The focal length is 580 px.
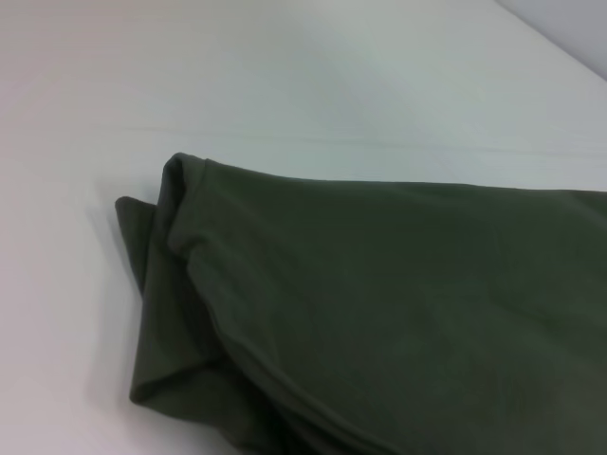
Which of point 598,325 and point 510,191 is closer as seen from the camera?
point 598,325

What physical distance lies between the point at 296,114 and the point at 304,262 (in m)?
0.187

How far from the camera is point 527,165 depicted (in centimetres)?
54.7

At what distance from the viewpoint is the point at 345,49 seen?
618 mm

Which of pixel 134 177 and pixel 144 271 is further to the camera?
pixel 134 177

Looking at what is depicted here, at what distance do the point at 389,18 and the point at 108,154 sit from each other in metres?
0.539

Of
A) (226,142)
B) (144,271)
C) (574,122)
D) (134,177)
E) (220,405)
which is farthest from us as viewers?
(574,122)

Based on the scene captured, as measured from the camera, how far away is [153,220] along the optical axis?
1.004ft

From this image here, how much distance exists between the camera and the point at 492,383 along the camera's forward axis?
0.975 ft

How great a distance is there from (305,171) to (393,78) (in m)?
0.252

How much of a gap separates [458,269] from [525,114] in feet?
1.234

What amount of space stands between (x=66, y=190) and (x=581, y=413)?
29.4cm

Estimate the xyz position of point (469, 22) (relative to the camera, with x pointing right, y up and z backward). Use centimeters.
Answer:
(26.5, 32.4, -90.1)

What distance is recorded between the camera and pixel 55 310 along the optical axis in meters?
0.246

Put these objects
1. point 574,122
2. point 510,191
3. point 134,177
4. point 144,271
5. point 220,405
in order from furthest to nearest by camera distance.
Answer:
point 574,122, point 510,191, point 134,177, point 144,271, point 220,405

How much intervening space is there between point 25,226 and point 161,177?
3.34 inches

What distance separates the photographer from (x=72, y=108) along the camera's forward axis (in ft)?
1.193

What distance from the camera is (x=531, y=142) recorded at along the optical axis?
1.965ft

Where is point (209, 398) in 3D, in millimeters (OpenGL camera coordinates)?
(-36, -69, -238)

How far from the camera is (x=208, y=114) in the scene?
1.365ft

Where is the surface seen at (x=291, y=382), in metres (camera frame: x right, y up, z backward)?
(-0.002, -0.064, -0.245)

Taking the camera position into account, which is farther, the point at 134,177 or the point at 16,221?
the point at 134,177

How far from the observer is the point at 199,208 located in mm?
318
